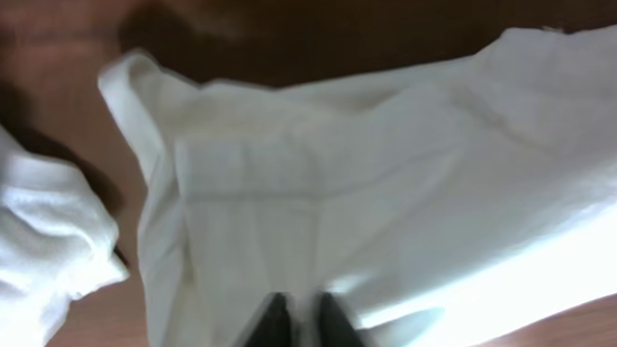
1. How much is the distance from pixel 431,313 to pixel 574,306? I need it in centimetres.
13.7 cm
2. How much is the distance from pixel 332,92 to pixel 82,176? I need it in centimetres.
13.7 cm
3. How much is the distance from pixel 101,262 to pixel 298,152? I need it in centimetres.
11.9 cm
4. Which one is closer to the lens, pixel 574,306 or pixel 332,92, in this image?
pixel 332,92
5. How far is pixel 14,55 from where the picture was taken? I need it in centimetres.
16.7 cm
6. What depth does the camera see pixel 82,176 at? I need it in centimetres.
18.9 cm
